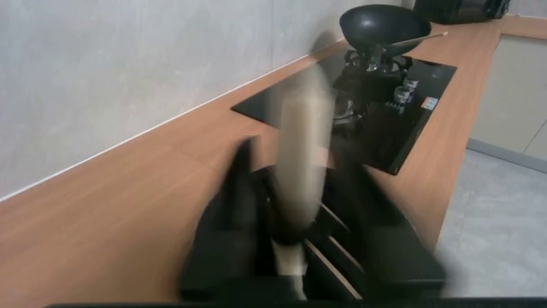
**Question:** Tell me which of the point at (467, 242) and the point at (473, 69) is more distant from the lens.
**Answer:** The point at (467, 242)

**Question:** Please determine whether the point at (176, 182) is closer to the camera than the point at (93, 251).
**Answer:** Nope

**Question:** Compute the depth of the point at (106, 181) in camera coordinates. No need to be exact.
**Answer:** 46 cm

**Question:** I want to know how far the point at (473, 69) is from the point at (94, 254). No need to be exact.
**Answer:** 111 cm

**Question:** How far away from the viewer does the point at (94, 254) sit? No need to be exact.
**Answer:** 35 cm

